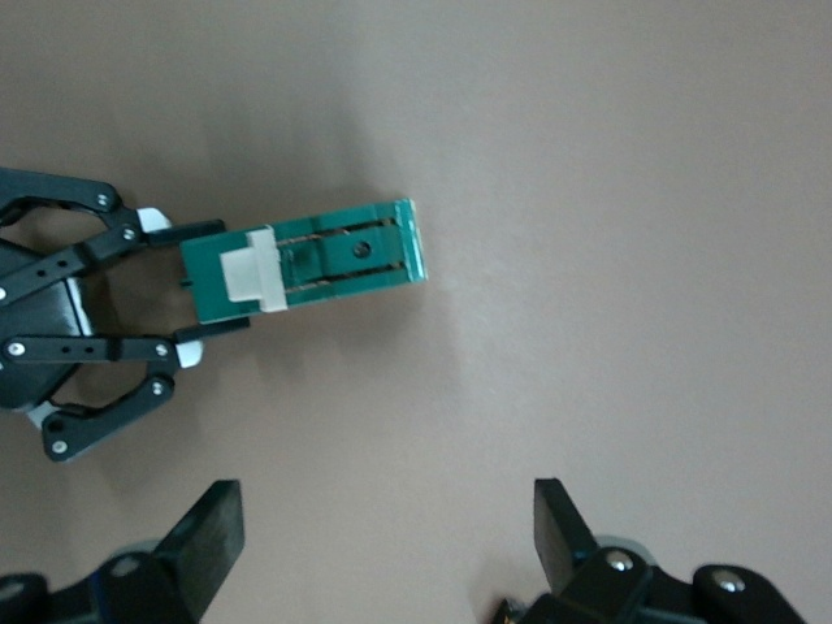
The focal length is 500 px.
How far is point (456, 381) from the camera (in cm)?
30.0
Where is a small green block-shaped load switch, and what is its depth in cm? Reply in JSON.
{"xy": [273, 267], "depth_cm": 23.2}
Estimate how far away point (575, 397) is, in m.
0.306
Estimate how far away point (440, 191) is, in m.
0.283
